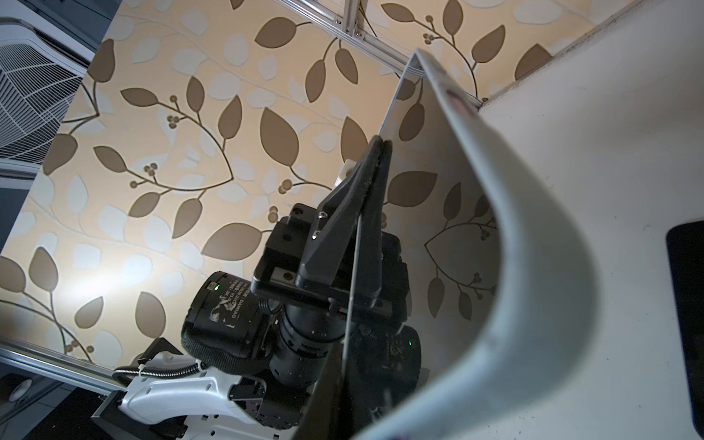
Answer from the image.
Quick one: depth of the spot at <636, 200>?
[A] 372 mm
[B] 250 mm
B
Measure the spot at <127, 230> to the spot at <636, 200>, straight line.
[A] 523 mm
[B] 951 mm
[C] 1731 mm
B
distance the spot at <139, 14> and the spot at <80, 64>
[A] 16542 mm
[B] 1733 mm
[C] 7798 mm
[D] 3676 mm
B
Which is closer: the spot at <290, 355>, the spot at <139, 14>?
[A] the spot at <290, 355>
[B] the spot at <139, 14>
A
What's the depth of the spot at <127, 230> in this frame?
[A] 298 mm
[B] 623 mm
B
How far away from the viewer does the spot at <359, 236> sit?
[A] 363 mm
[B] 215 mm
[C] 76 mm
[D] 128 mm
D
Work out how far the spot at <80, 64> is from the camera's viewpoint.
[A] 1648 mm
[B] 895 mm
A
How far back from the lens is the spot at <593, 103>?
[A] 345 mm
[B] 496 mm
A
